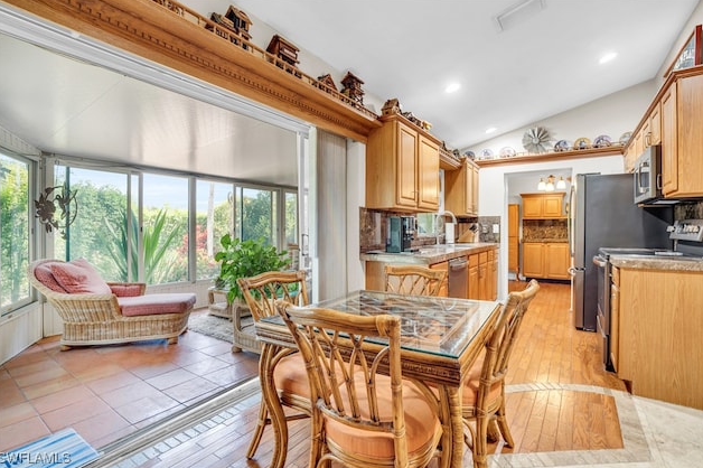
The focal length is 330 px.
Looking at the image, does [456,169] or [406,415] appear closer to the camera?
[406,415]

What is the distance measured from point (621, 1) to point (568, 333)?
10.6 ft

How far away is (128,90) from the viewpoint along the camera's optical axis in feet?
8.30

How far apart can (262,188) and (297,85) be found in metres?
4.40

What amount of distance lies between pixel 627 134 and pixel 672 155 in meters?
3.26

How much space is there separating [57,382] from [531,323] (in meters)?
4.73

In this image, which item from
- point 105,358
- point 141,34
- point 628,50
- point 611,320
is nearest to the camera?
point 141,34

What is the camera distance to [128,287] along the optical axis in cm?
386

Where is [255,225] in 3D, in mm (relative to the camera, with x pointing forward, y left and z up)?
(6253, 1804, 157)

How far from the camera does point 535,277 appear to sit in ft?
23.7

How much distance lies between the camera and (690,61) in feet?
10.4

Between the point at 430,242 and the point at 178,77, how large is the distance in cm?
385

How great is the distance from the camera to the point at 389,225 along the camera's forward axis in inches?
144

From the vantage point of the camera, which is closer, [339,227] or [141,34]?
[141,34]

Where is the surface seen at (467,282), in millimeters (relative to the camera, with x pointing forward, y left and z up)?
(3932, -1369, -577)

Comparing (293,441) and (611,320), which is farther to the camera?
(611,320)

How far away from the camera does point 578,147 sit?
5.15m

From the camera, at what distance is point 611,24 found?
127 inches

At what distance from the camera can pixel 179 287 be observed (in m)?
5.09

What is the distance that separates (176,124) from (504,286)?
5366 millimetres

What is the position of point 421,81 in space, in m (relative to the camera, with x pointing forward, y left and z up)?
(3.31, -0.70, 1.52)

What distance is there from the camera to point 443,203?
536 cm

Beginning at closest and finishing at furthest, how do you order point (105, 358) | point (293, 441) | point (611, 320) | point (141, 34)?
point (141, 34) < point (293, 441) < point (611, 320) < point (105, 358)
